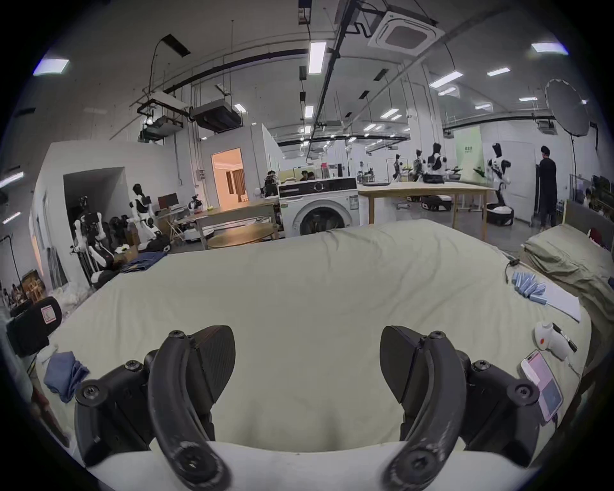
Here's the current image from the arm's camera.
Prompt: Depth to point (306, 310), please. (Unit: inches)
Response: 15.8 in

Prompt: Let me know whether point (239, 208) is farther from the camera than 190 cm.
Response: no

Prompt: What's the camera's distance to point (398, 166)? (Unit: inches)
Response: 215.6 in

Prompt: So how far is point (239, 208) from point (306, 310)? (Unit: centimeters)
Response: 119.5 cm

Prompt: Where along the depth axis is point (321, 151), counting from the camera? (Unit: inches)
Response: 284.7 in

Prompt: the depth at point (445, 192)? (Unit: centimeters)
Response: 126.9 cm

